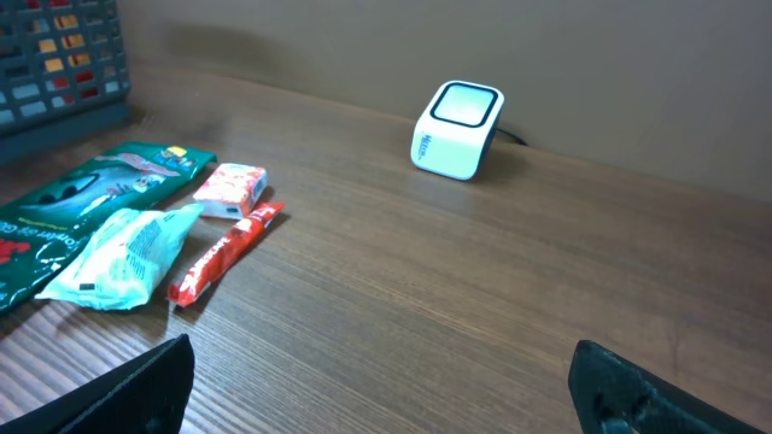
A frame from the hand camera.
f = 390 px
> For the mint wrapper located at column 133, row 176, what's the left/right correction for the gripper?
Estimate: 276 mm to the left.
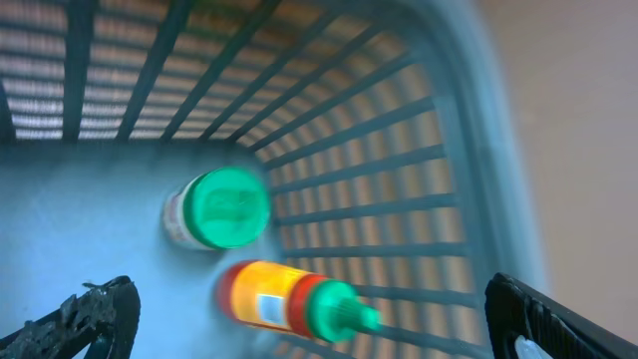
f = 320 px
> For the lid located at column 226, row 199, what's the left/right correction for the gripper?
Estimate: 72 mm to the left.
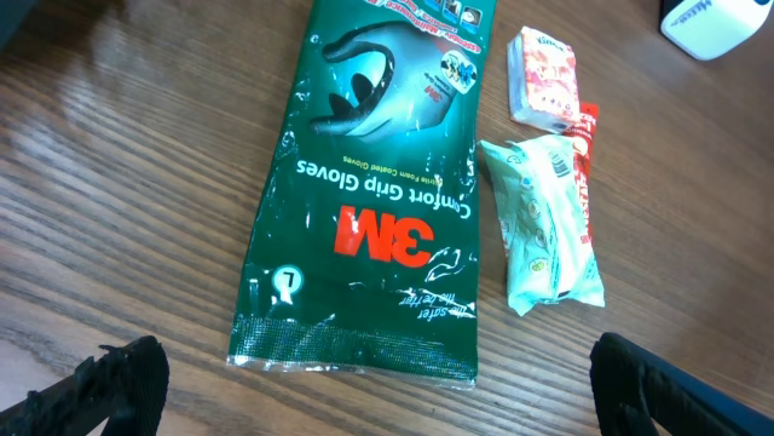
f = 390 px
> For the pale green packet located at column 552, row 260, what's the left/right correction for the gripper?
Estimate: 103 mm to the right.
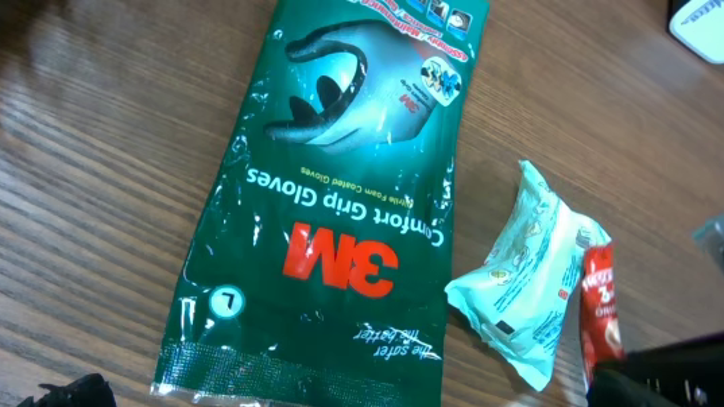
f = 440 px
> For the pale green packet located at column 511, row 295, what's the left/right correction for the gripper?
Estimate: 85 mm to the right.
